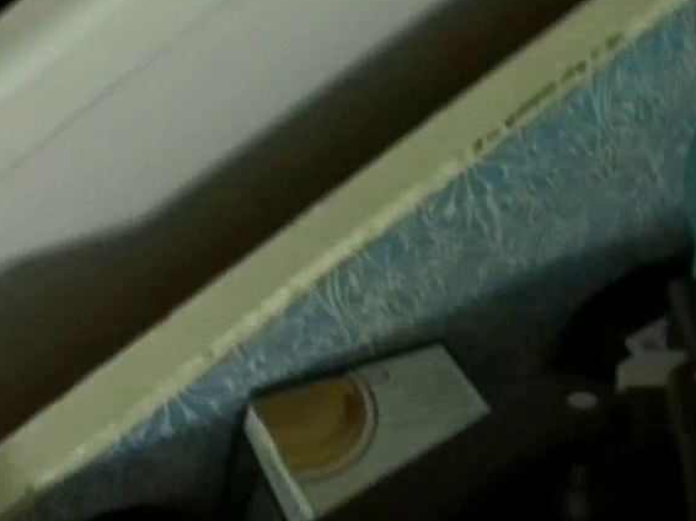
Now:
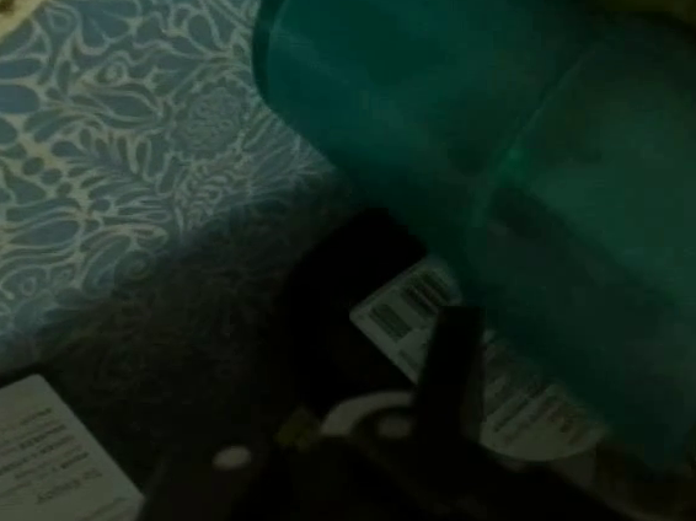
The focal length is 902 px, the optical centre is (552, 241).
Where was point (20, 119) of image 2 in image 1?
[491, 186]
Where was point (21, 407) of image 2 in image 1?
[433, 362]
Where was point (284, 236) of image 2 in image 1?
[587, 279]
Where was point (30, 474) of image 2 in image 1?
[443, 408]
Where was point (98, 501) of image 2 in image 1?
hidden
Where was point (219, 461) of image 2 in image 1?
on the gripper
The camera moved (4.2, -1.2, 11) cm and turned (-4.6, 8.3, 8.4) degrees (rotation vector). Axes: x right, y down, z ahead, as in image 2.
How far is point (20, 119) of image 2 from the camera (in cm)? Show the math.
In image 1: (491, 186)
Lens distortion: small
Without the rotation = (491, 186) rotated by (4.6, -8.3, -8.4) degrees = (344, 131)
Shift in x = 344 − 20 = 324 px
Pixels from centre = 344 − 552 = -208 px
Depth = (focal length × move right − pixels from centre × move ahead) / shift = (902 × 4.2 − (-208) × 11) / 324 = (3788.4 − (-2288)) / 324 = 6076.4 / 324 = 18.8 cm
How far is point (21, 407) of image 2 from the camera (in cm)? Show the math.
In image 1: (433, 362)
Lens distortion: small
Without the rotation = (433, 362) rotated by (4.6, -8.3, -8.4) degrees = (313, 318)
Shift in x = 313 − 21 = 292 px
Pixels from centre = 313 − 552 = -239 px
Depth = (focal length × move right − pixels from centre × move ahead) / shift = (902 × 4.2 − (-239) × 11) / 292 = (3788.4 − (-2629)) / 292 = 6417.4 / 292 = 22.0 cm
